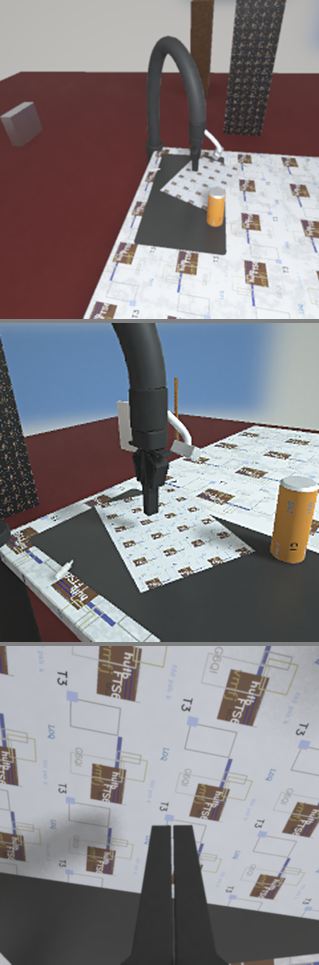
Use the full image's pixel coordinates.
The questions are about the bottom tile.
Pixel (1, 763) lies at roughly 148mm from the camera.
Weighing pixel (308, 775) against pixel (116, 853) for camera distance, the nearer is pixel (308, 775).
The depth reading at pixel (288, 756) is 138mm.
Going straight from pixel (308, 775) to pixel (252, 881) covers 80mm.
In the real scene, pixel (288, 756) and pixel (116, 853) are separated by 113mm, point to point.
